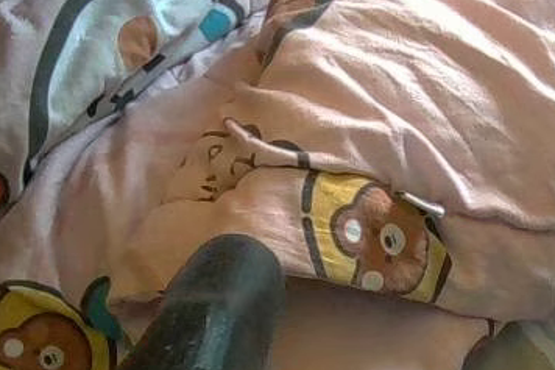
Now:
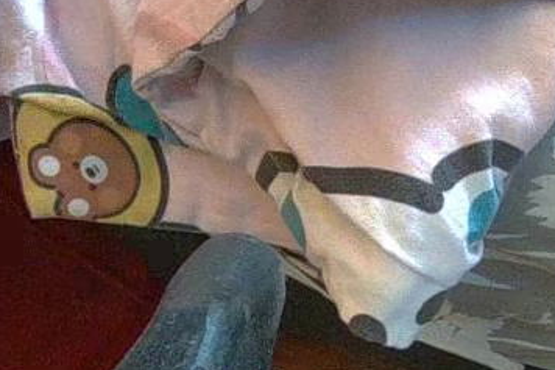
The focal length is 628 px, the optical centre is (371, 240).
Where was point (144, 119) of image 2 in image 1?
[108, 325]
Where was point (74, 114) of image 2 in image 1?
[49, 310]
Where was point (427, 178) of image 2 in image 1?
out of view
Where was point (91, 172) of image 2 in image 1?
[48, 360]
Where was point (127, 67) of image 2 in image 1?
[106, 279]
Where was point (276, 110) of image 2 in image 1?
hidden
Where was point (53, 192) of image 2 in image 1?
out of view
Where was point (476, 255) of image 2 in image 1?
out of view
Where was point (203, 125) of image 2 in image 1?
hidden
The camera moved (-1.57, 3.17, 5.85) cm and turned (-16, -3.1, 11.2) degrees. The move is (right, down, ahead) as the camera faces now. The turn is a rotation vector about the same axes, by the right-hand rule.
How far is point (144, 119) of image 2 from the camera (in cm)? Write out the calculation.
In image 1: (108, 325)
Lens distortion: small
With the camera's turn undone = (108, 325) rotated by (16, 3.1, -11.2) degrees = (153, 195)
Shift in y = 195 - 119 = 76 px
Pixels from centre = 195 - 240 = -45 px
Depth = (focal length × move down - pixels from centre × move ahead) / shift = (628 × 3.17 - (-45) × 5.85) / 76 = (1990.76 - (-263.25)) / 76 = 2254.01 / 76 = 29.7 cm
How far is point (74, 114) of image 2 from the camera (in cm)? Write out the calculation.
In image 1: (49, 310)
Lens distortion: small
With the camera's turn undone = (49, 310) rotated by (16, 3.1, -11.2) degrees = (94, 192)
Shift in y = 192 - 114 = 78 px
Pixels from centre = 192 - 240 = -48 px
Depth = (focal length × move down - pixels from centre × move ahead) / shift = (628 × 3.17 - (-48) × 5.85) / 78 = (1990.76 - (-280.8)) / 78 = 2271.56 / 78 = 29.1 cm
